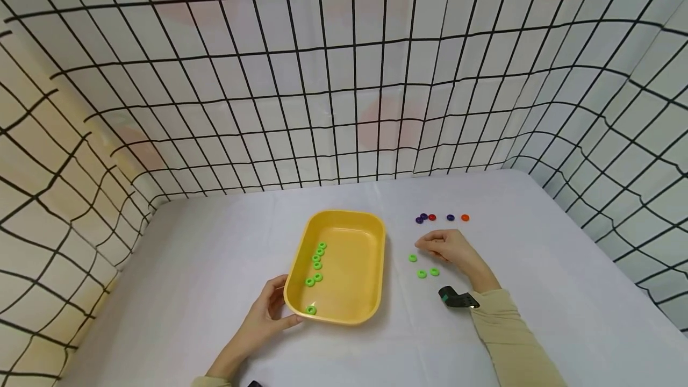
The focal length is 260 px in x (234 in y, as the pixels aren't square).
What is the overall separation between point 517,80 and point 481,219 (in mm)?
334

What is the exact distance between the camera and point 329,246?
0.563 metres

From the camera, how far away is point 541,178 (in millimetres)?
711

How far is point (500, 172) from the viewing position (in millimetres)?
716

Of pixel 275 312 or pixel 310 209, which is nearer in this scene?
pixel 275 312

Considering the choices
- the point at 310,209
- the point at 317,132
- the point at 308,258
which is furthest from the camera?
the point at 310,209

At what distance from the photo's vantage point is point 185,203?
27.01 inches

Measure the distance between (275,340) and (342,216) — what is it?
26.6 centimetres

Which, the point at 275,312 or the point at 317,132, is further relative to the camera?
the point at 317,132

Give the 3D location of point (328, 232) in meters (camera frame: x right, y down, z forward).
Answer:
(-0.023, 0.094, 0.588)

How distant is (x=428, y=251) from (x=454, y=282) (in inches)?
2.99

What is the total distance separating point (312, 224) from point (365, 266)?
14.2 cm

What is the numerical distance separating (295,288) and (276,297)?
0.127ft

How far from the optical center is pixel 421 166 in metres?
0.687

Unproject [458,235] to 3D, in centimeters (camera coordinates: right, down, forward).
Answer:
(22.6, 8.6, 48.7)

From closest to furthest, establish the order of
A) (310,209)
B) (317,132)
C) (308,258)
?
(308,258) < (317,132) < (310,209)

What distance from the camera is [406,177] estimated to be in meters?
0.707

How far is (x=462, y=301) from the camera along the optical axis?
1.425 ft

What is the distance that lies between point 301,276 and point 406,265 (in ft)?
0.693

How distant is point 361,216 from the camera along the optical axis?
534 millimetres

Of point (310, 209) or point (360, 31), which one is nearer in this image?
point (360, 31)

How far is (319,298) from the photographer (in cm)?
49.0

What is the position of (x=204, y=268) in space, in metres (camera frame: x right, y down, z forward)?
(-0.283, 0.174, 0.548)
